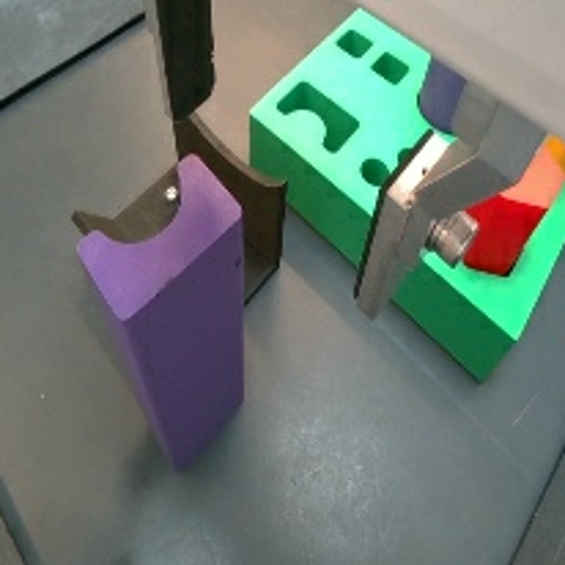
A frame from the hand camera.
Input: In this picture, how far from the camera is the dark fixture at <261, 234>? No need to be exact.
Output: 33 cm.
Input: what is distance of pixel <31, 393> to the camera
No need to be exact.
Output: 29 cm.
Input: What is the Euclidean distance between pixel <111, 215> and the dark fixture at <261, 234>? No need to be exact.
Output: 13 cm.
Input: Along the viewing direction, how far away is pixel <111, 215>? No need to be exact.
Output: 35 cm.
